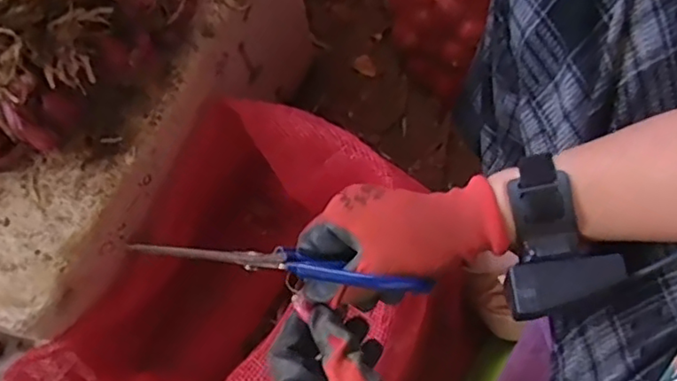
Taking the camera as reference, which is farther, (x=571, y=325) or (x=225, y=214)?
(x=225, y=214)

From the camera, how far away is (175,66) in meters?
0.550

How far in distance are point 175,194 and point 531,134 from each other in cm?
37.1

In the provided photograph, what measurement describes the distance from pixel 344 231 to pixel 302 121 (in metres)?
0.215

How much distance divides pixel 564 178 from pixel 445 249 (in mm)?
84

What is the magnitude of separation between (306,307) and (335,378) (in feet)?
0.192

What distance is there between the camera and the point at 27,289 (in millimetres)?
510

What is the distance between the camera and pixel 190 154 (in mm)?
641

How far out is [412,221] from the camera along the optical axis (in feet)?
1.241

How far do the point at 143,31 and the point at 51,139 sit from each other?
118 mm

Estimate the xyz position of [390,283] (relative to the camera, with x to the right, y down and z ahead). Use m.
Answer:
(0.032, 0.057, 0.370)

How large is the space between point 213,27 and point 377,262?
30.4 centimetres

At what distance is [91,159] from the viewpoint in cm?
51.7

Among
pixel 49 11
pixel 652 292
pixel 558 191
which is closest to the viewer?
pixel 558 191

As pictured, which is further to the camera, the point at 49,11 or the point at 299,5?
the point at 299,5

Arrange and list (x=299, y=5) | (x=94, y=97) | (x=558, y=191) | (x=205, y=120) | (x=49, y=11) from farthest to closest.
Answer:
1. (x=299, y=5)
2. (x=205, y=120)
3. (x=94, y=97)
4. (x=49, y=11)
5. (x=558, y=191)

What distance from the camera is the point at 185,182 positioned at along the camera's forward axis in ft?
2.113

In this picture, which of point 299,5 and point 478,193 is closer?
point 478,193

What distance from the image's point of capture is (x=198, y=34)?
21.79 inches

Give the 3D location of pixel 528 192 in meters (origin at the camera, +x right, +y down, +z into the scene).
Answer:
(0.116, 0.001, 0.366)

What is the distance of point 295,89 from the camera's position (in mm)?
828

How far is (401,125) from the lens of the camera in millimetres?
884

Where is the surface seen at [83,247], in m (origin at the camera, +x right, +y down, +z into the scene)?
(-0.224, 0.050, 0.525)
